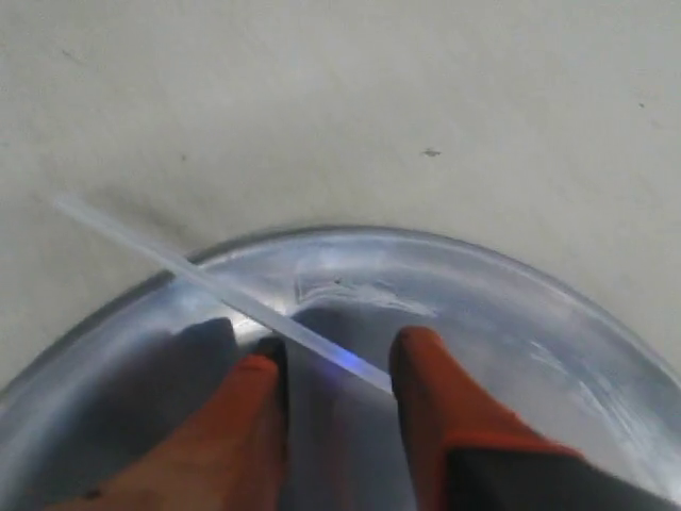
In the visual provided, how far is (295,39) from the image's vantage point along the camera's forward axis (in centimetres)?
21.5

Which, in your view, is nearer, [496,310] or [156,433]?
[156,433]

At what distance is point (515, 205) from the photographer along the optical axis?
210mm

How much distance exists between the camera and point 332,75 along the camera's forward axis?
8.38 inches

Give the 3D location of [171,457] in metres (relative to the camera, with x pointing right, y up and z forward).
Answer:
(-0.022, -0.029, 0.070)

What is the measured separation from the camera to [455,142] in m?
0.215

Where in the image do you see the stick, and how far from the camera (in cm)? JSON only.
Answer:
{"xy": [213, 287], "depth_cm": 15.8}

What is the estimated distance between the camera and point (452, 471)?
77 millimetres

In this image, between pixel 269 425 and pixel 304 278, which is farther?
pixel 304 278

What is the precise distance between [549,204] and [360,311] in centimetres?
9.7

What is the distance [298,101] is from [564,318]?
125 mm

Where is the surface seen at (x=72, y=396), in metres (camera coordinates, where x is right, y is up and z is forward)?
(-0.071, -0.043, 0.141)

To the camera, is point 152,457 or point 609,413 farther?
point 609,413

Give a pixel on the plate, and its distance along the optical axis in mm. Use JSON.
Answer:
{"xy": [478, 287], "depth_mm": 178}

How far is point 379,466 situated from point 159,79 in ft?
0.500

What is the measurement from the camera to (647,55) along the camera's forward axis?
265 millimetres

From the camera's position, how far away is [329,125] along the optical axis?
0.668 feet

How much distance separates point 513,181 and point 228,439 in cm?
17.2

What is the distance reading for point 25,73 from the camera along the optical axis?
0.183m
